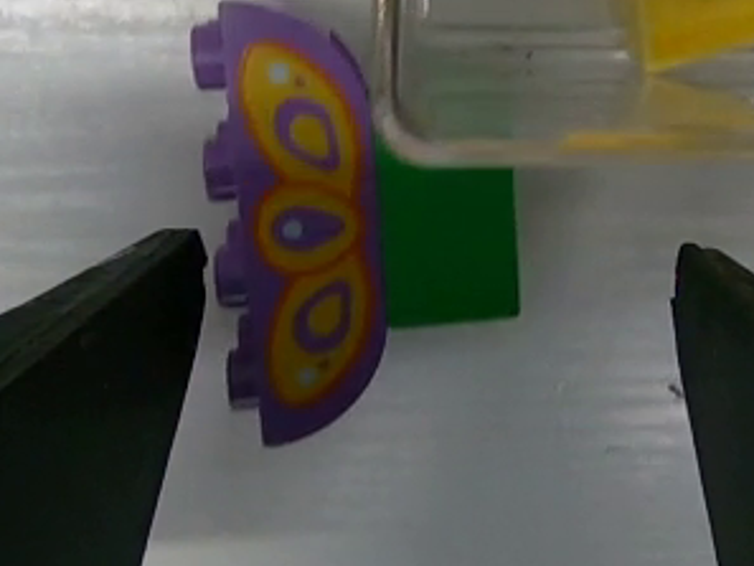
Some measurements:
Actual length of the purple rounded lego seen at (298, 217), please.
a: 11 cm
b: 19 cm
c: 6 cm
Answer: c
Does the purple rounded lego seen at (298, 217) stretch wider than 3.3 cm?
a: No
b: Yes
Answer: a
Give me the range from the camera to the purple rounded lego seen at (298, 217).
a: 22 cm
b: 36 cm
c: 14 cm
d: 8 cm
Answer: c
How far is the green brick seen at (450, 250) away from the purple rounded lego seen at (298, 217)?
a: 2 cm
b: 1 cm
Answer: a
